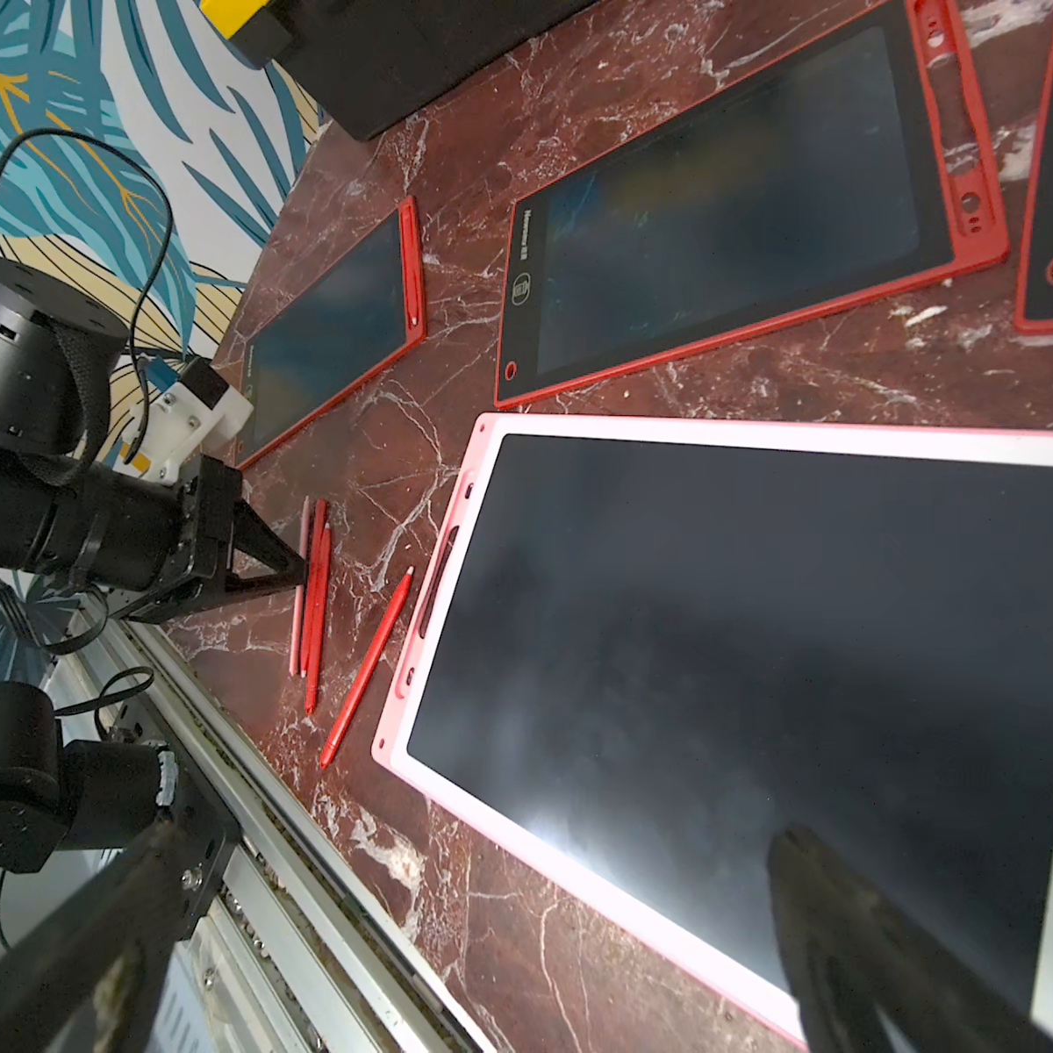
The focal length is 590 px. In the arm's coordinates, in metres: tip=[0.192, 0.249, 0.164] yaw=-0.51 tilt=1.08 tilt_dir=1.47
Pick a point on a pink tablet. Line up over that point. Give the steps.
Pink tablet: at (915, 641)
Spot straight below the gripper: (737, 852)
Error right in the image ≈ 0.067 m
Error up in the image ≈ 0.056 m
Image right, in the arm's axes = (cos(yaw), sin(yaw)) = (cos(-0.51), sin(-0.51)) = (0.873, -0.488)
Image up, in the arm's axes = (-sin(yaw), cos(yaw)) = (0.488, 0.873)
Move = error right · image right + error up · image up = 0.067 · (0.873, -0.488) + 0.056 · (0.488, 0.873) = (0.086, 0.016) m
Goal = tip + move = (0.192, 0.249) + (0.086, 0.016) = (0.278, 0.265) m
Length of the move = √(0.086² + 0.016²) = 0.087 m
Lined up to begin with (within 0.02 m)? 0.087 ≥ 0.02, so no
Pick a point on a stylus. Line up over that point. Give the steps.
Stylus: at (400, 594)
Spot straight below the gripper: (737, 852)
Error right in the image ≈ -0.161 m
Error up in the image ≈ 0.121 m
Image right, in the arm's axes = (cos(yaw), sin(yaw)) = (cos(-0.51), sin(-0.51)) = (0.873, -0.488)
Image up, in the arm's axes = (-sin(yaw), cos(yaw)) = (0.488, 0.873)
Move = error right · image right + error up · image up = -0.161 · (0.873, -0.488) + 0.121 · (0.488, 0.873) = (-0.082, 0.184) m
Goal = tip + move = (0.192, 0.249) + (-0.082, 0.184) = (0.110, 0.433) m
Length of the move = √((-0.082)² + 0.184²) = 0.201 m
Lined up to begin with (within 0.02 m)? 0.201 ≥ 0.02, so no
